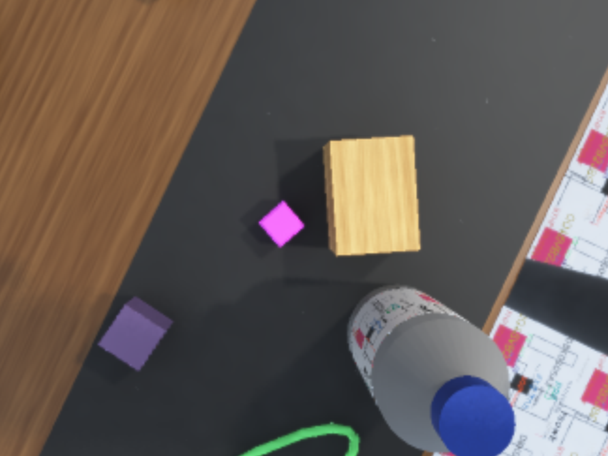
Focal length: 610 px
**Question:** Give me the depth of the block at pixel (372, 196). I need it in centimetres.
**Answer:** 34.3

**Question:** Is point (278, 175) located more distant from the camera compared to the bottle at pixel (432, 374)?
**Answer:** Yes.

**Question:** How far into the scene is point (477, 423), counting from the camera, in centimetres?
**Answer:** 24.2

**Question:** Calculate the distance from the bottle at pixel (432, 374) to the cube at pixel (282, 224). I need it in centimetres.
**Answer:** 13.8

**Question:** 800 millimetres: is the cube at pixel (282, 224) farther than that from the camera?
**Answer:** No.

